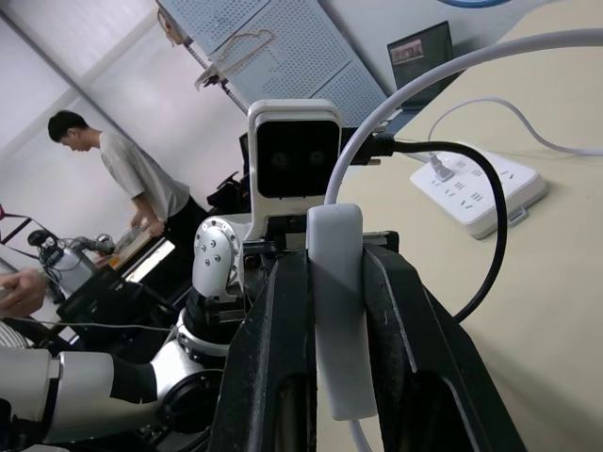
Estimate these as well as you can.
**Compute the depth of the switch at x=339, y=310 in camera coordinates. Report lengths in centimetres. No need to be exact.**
Around 9 centimetres.

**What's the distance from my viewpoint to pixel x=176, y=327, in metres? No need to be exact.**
Looks like 0.34 metres.

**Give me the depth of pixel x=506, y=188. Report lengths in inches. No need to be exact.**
About 15 inches from the camera.

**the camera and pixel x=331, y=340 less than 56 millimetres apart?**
no

